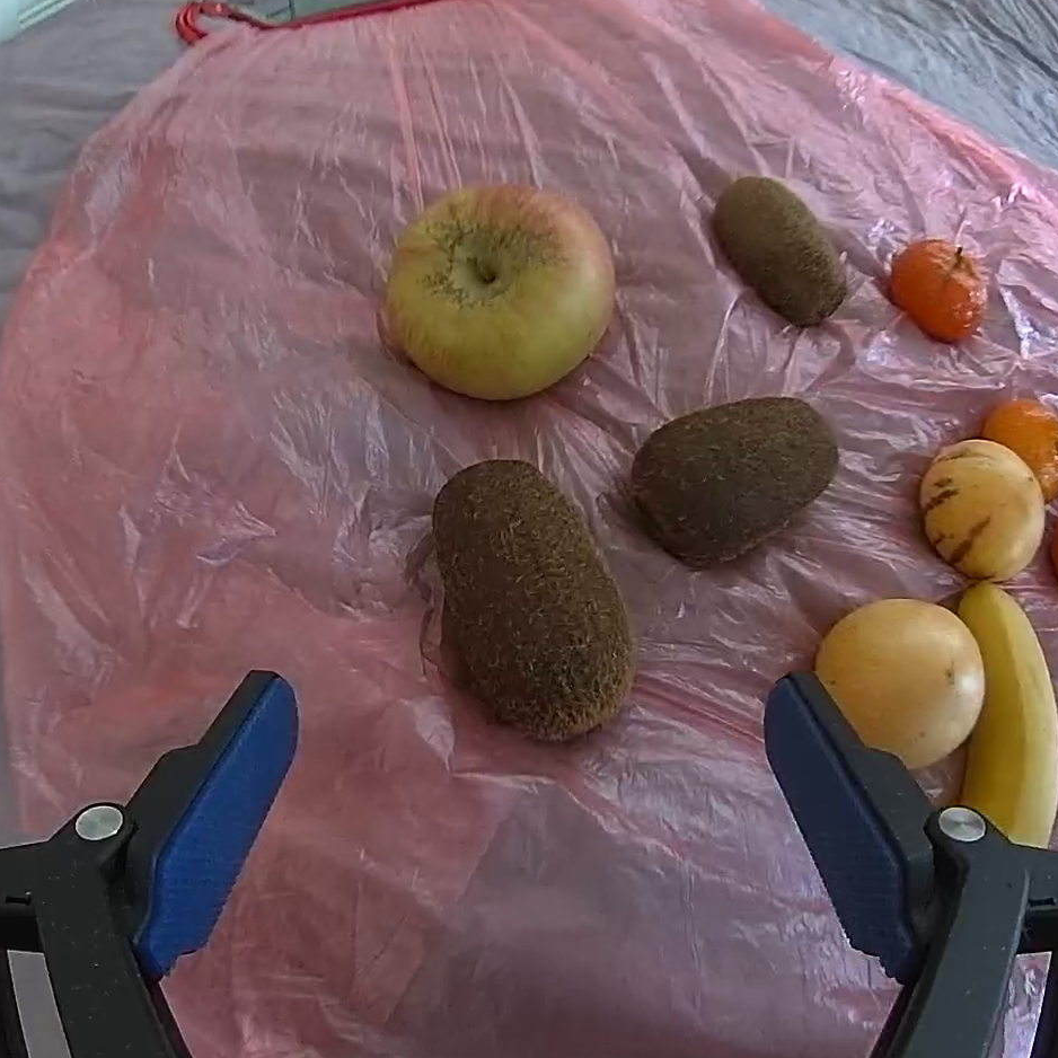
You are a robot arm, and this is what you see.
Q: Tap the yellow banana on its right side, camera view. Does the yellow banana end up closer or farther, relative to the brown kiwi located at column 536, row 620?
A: closer
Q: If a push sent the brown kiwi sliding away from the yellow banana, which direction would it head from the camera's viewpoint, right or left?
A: left
